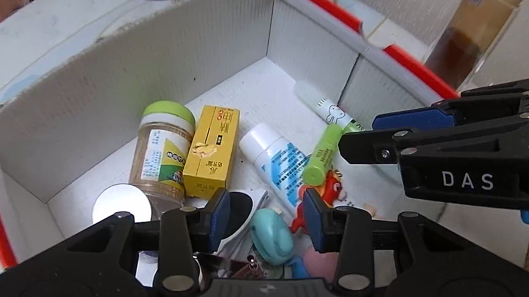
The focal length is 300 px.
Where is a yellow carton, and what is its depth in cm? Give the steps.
Pixel: (210, 157)
Edges: (189, 148), (234, 156)
Apparent size = sqrt((234 - 189)^2 + (156 - 148)^2) = 46 px
Real size: about 3.3 cm
Distance = focal length * real size / apparent size = 300 * 3.3 / 46 = 21.5 cm
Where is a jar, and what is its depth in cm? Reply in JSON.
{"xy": [165, 132], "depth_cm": 21.2}
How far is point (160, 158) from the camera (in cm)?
20.0
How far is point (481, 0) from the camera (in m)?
0.207
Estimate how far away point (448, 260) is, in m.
0.061
